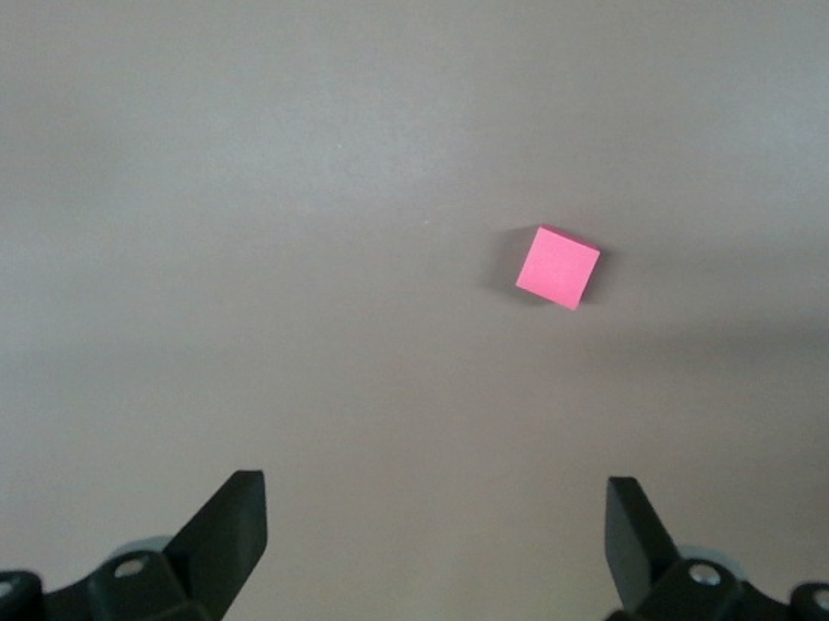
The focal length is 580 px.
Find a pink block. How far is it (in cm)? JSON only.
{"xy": [560, 262], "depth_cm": 53.7}
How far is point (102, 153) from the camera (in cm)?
62.1
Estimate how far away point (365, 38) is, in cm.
57.7
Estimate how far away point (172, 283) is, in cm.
63.9
